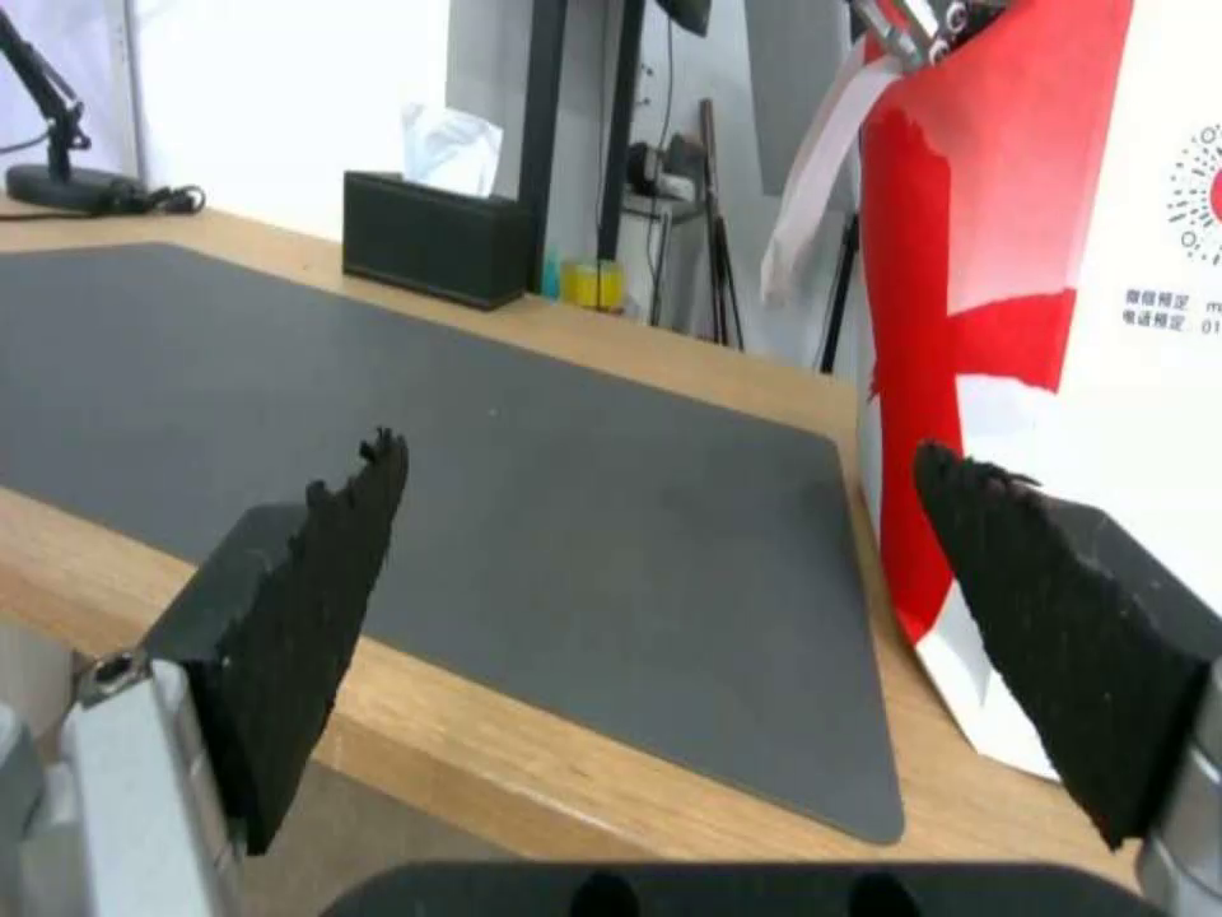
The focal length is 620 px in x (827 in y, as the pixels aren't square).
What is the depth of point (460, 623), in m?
0.30
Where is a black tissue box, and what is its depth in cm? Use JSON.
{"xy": [427, 240], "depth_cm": 76.0}
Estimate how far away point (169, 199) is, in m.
0.91
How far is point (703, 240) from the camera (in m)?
2.72
